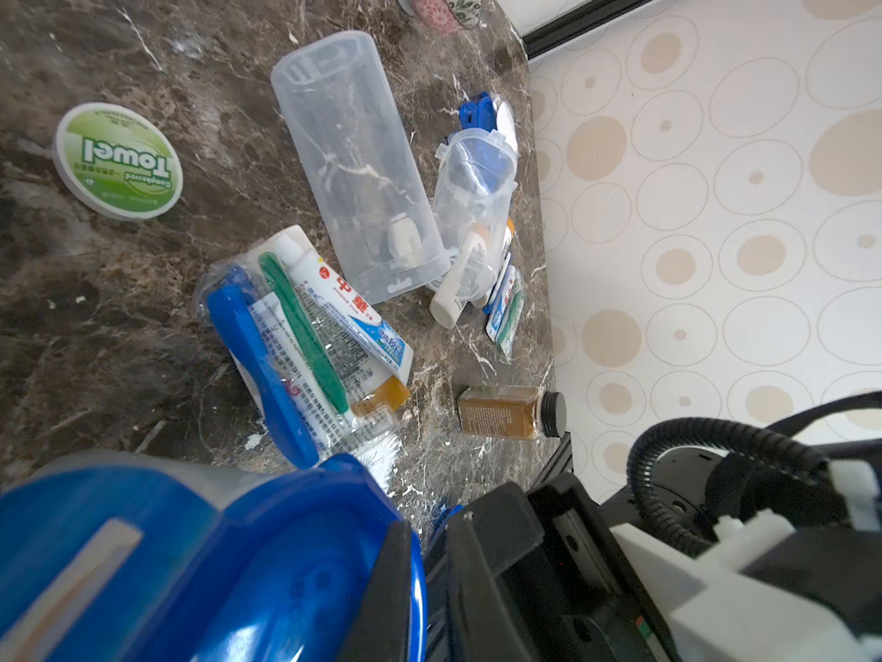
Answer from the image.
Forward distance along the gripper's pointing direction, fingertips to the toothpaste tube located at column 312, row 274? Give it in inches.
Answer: ~4.8 inches
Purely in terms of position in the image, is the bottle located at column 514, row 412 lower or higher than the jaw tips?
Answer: higher
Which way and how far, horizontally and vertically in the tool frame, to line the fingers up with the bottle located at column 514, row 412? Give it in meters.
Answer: 0.089 meters to the right and 0.149 meters down
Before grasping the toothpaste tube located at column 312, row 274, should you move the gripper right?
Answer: no
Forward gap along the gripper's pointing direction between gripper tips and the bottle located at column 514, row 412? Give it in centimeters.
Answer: ~23.6 centimeters
